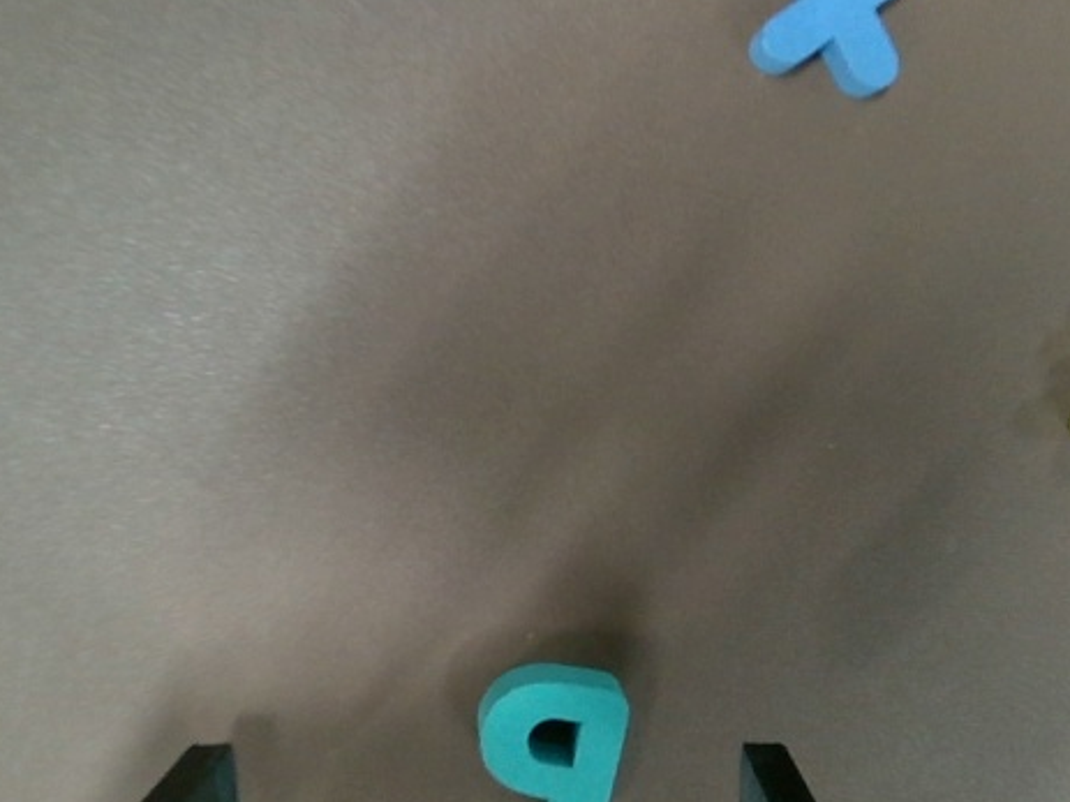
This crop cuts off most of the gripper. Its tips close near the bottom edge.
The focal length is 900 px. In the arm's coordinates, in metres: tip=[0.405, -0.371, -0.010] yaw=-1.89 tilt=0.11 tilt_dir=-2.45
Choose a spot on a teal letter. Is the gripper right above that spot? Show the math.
Teal letter: at (551, 719)
Going straight down, the gripper lands at: (489, 767)
Gap right in the picture ≈ 0.011 m
Gap up in the picture ≈ 0.010 m
Picture right, in the arm's axes = (cos(yaw), sin(yaw)) = (cos(-1.89), sin(-1.89)) = (-0.314, -0.949)
Picture up, in the arm's axes = (-sin(yaw), cos(yaw)) = (0.949, -0.314)
Move = gap right · picture right + gap up · picture up = 0.011 · (-0.314, -0.949) + 0.010 · (0.949, -0.314) = (0.006, -0.014) m
Target = tip + move = (0.405, -0.371) + (0.006, -0.014) = (0.411, -0.385) m
Length of the move = √(0.006² + (-0.014)²) = 0.015 m
Lined up (within 0.02 m)? 0.015 < 0.02, so yes
